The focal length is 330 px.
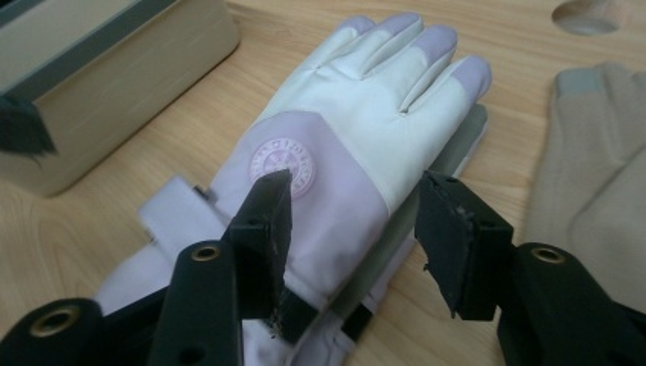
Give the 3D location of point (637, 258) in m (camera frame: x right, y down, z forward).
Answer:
(0.145, 0.035, 0.152)

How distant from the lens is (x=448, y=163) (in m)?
0.19

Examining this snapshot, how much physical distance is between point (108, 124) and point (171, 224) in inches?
8.06

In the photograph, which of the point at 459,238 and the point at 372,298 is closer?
the point at 459,238

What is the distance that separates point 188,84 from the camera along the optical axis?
1.070 feet

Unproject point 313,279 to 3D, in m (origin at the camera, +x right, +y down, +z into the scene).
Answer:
(-0.003, 0.030, 0.102)

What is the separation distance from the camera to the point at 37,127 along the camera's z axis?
0.442 feet

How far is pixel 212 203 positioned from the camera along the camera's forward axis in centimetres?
14.9

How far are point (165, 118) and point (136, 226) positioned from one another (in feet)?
0.38

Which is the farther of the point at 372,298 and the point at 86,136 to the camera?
the point at 86,136

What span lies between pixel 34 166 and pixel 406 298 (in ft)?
0.98

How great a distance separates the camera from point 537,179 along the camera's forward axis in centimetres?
19.2

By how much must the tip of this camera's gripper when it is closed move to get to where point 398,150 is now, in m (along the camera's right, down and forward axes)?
(0.022, -0.020, 0.022)

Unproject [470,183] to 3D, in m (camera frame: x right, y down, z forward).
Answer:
(0.090, 0.001, 0.201)

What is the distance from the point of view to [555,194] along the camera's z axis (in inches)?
7.25

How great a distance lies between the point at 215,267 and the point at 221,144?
0.744ft

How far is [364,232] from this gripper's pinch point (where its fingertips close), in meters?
0.01

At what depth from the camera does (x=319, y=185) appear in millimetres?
128

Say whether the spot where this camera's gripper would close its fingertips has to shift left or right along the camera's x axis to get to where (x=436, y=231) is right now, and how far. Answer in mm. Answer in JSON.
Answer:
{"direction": "right", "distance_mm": 21}

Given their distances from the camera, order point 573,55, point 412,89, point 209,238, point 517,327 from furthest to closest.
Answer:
point 573,55 → point 412,89 → point 209,238 → point 517,327

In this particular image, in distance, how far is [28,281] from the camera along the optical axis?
0.805ft

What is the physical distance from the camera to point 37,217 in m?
0.28

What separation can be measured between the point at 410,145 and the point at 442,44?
0.08m

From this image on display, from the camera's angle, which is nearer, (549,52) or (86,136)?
(549,52)

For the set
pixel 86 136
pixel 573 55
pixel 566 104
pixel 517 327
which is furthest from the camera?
pixel 86 136

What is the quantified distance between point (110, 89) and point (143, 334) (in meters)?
0.28

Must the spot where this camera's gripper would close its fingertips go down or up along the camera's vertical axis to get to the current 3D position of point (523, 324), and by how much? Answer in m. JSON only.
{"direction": "down", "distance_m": 0.020}
